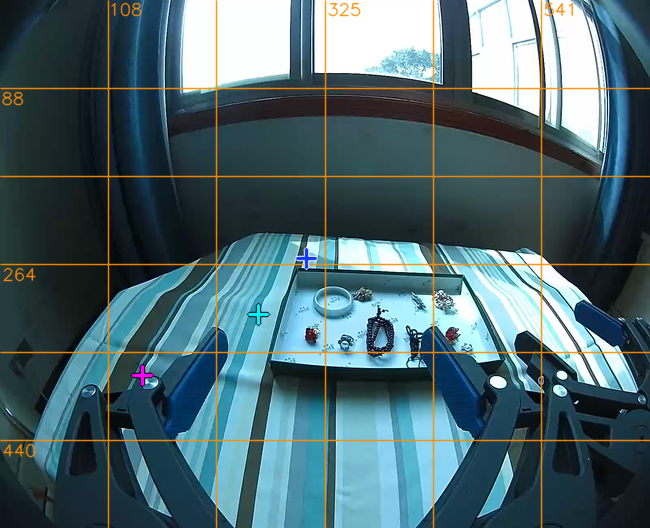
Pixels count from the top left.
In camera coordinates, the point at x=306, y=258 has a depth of 60.0 cm.
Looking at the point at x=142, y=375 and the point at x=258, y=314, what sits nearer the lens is the point at x=142, y=375.
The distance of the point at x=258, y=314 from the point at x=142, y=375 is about 23.0 cm.
